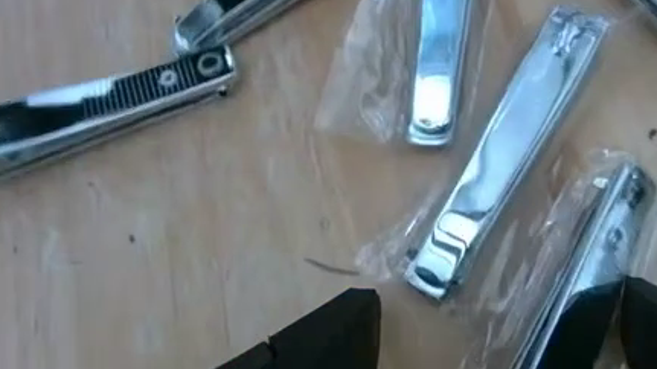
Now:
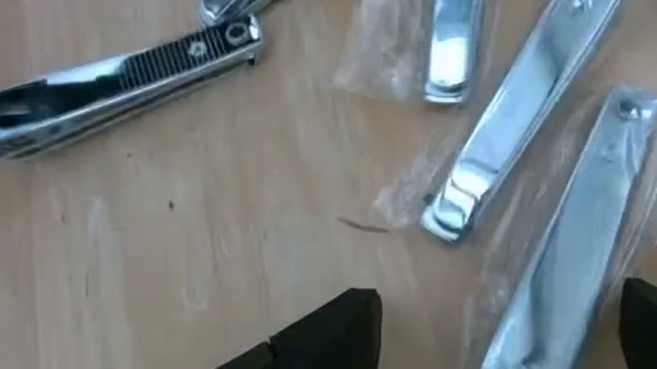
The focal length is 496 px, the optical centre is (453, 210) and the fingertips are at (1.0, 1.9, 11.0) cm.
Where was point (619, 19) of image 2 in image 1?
[598, 64]
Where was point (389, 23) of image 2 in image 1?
[372, 63]
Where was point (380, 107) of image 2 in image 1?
[356, 146]
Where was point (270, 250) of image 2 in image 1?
[232, 289]
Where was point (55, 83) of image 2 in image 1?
[18, 107]
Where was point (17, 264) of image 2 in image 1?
out of view
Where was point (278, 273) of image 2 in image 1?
[238, 313]
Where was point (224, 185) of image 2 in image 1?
[191, 218]
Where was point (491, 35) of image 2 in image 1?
[475, 76]
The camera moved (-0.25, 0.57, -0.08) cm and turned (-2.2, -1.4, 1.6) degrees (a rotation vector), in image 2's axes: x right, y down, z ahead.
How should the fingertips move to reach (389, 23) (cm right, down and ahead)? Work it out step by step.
Same point in image 1: (372, 63)
Lens distortion: small
Corrected for the turn = (372, 63) rotated by (2.2, 1.4, -1.6) degrees = (379, 45)
Disparity in y = 45 - 23 = 22 px
Pixels from centre = 45 - 210 = -165 px
Depth = (focal length * move down - pixels from centre * move ahead) / disparity = (496 * 0.57 - (-165) * (-0.08)) / 22 = (282.72 - 13.2) / 22 = 269.52 / 22 = 12.3 cm
Right of the camera = (x - centre x) * depth / focal length = (389 - 453) * 12.3 / 496 = -1.6 cm
Down from the camera = (y - centre y) * depth / focal length = (23 - 210) * 12.3 / 496 = -4.6 cm
From the fingertips = (right, down, depth) - fingertips = (-1.6, -4.6, 12.3) - (1.0, 1.9, 11.0) = (-2.6, -6.5, 1.3) cm
Is that point where the fingertips would close? no
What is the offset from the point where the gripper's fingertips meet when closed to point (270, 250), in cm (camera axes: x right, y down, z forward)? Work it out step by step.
Same point in image 1: (232, 289)
Lens distortion: small
Corrected for the turn = (232, 289) rotated by (2.2, 1.4, -1.6) degrees = (250, 275)
Disparity in y = 275 - 250 = 25 px
Pixels from centre = 275 - 210 = 65 px
Depth = (focal length * move down - pixels from centre * move ahead) / disparity = (496 * 0.57 - 65 * (-0.08)) / 25 = (282.72 - (-5.2)) / 25 = 287.92 / 25 = 11.5 cm
Right of the camera = (x - centre x) * depth / focal length = (270 - 453) * 11.5 / 496 = -4.2 cm
Down from the camera = (y - centre y) * depth / focal length = (250 - 210) * 11.5 / 496 = 0.9 cm
From the fingertips = (right, down, depth) - fingertips = (-4.2, 0.9, 11.5) - (1.0, 1.9, 11.0) = (-5.2, -1.0, 0.5) cm
Is that point where the fingertips would close? no
